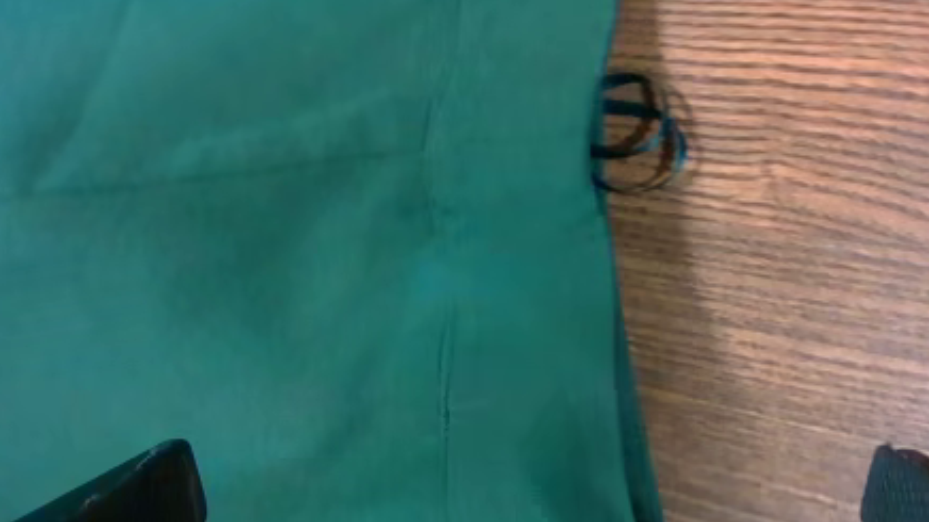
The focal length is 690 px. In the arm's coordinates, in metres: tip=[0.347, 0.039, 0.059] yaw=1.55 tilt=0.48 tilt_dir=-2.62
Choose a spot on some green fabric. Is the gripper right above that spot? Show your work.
Green fabric: pixel (241, 220)
Spot straight below the gripper: (627, 367)
Error right in the picture: about -0.108 m
Error up in the picture: about 0.033 m
Picture right, in the arm's axes = (cos(yaw), sin(yaw)) = (cos(1.55), sin(1.55)) = (0.021, 1.000)
Picture up, in the arm's axes = (-sin(yaw), cos(yaw)) = (-1.000, 0.021)
Move = error right * picture right + error up * picture up = -0.108 * (0.021, 1.000) + 0.033 * (-1.000, 0.021) = (-0.035, -0.107) m
New position = tip + move = (0.347, 0.039) + (-0.035, -0.107) = (0.312, -0.068) m
Distance to move = sqrt((-0.035)^2 + (-0.107)^2) = 0.113 m
Lined up (within 0.02 m)? 0.113 >= 0.02, so no
